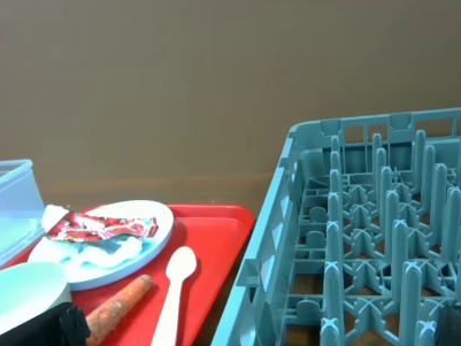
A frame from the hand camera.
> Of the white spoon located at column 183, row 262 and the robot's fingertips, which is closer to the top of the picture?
the white spoon located at column 183, row 262
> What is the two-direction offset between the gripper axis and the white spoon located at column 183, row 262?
left by 8.9 cm and down by 18.7 cm
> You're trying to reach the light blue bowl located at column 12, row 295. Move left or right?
left
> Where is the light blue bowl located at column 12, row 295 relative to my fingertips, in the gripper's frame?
left by 26.8 cm, down by 20.2 cm and forward by 23.8 cm
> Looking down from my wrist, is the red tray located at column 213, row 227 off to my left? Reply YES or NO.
YES
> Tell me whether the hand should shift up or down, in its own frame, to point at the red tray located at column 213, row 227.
down
